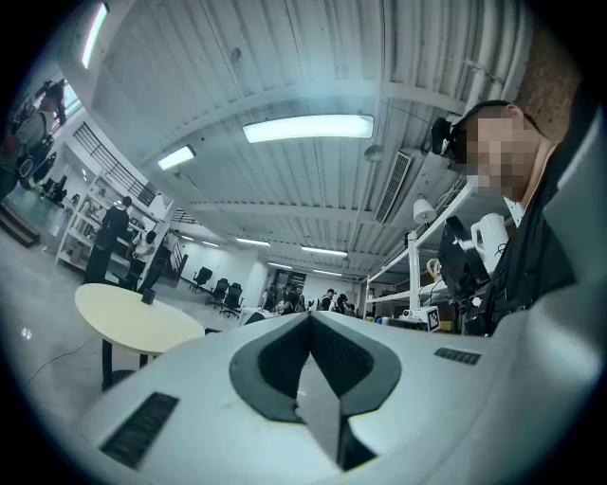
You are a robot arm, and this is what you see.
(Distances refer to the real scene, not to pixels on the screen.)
The distance of point (x=204, y=155) from point (x=396, y=150) is about 286 cm.
The camera is separated from point (x=360, y=189) by 203 cm.
Measured from the camera, point (x=357, y=248) is 399 cm away.
